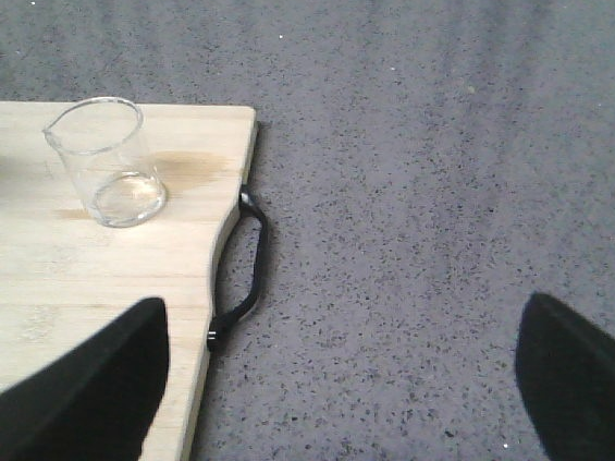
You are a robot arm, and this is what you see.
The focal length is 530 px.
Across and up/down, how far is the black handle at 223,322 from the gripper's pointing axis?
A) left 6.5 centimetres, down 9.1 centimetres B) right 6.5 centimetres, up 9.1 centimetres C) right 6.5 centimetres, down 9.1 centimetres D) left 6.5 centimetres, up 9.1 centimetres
A
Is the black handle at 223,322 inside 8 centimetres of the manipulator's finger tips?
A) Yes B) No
B
